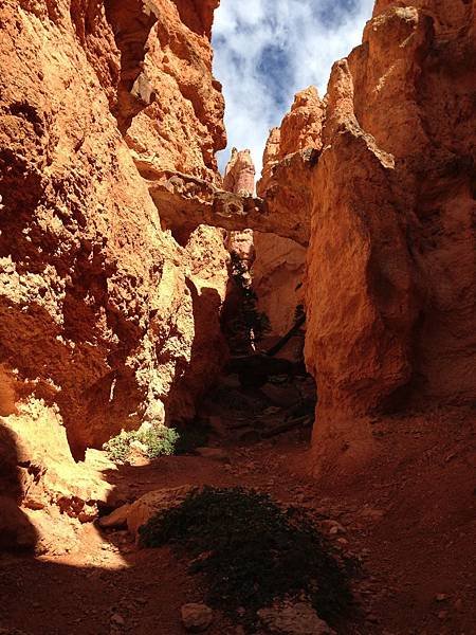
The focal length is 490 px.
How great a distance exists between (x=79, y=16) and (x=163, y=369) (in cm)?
672

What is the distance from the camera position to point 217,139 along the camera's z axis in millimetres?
16359

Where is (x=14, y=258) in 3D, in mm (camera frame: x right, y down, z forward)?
(-2677, -703, 5828)

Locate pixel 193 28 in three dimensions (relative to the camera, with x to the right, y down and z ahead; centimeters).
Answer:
(-149, -962, 1619)

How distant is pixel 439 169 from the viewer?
951cm

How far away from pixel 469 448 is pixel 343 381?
2.45 metres

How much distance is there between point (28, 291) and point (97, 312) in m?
1.38

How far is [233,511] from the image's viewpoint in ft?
17.5

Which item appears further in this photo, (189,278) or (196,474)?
(189,278)

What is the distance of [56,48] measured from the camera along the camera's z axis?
21.8 feet

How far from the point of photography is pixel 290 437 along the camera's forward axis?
11195 millimetres

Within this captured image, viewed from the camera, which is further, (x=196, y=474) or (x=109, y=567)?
(x=196, y=474)

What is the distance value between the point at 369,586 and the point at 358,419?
3852mm

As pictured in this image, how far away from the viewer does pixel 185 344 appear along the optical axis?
38.4ft

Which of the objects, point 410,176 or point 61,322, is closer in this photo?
point 61,322

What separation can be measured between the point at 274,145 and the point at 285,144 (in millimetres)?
7919

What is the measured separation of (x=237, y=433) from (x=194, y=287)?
3917 millimetres

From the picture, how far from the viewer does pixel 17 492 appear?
16.6 feet

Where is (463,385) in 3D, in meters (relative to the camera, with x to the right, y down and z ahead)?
(3.59, 1.09, 7.75)

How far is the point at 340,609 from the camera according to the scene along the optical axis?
151 inches

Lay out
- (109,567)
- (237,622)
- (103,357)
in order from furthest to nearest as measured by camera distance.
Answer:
(103,357)
(109,567)
(237,622)

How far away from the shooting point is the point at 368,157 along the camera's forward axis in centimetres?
910

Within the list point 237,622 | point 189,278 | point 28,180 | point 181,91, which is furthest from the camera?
point 181,91
